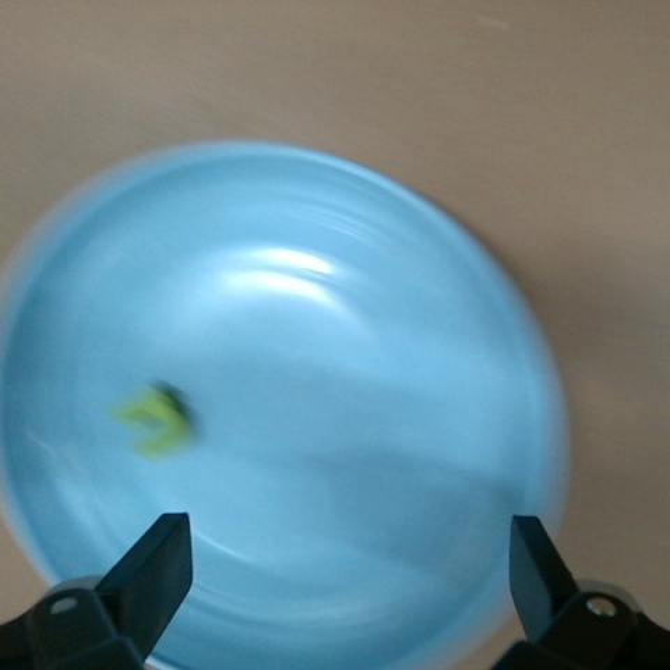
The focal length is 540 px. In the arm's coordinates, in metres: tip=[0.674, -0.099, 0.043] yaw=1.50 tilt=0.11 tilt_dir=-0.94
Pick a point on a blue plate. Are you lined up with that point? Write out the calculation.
Blue plate: at (352, 585)
Spot straight below the gripper: (365, 488)
Gap right in the picture ≈ -0.006 m
Gap up in the picture ≈ -0.040 m
Picture right, in the arm's axes = (cos(yaw), sin(yaw)) = (cos(1.50), sin(1.50)) = (0.071, 0.997)
Picture up, in the arm's axes = (-sin(yaw), cos(yaw)) = (-0.997, 0.071)
Move = gap right × picture right + gap up × picture up = -0.006 × (0.071, 0.997) + (-0.040) × (-0.997, 0.071) = (0.039, -0.009) m
Target = tip + move = (0.674, -0.099) + (0.039, -0.009) = (0.713, -0.108) m
Distance to move = √(0.039² + (-0.009)²) = 0.040 m
Lined up (within 0.02 m)? 0.040 ≥ 0.02, so no
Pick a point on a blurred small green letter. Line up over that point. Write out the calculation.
Blurred small green letter: at (155, 418)
Spot straight below the gripper: (365, 488)
Gap right in the picture ≈ -0.077 m
Gap up in the picture ≈ 0.029 m
Picture right, in the arm's axes = (cos(yaw), sin(yaw)) = (cos(1.50), sin(1.50)) = (0.071, 0.997)
Picture up, in the arm's axes = (-sin(yaw), cos(yaw)) = (-0.997, 0.071)
Move = gap right × picture right + gap up × picture up = -0.077 × (0.071, 0.997) + 0.029 × (-0.997, 0.071) = (-0.034, -0.075) m
Target = tip + move = (0.674, -0.099) + (-0.034, -0.075) = (0.640, -0.174) m
Distance to move = √((-0.034)² + (-0.075)²) = 0.082 m
Already lined up (within 0.02 m)? 0.082 ≥ 0.02, so no
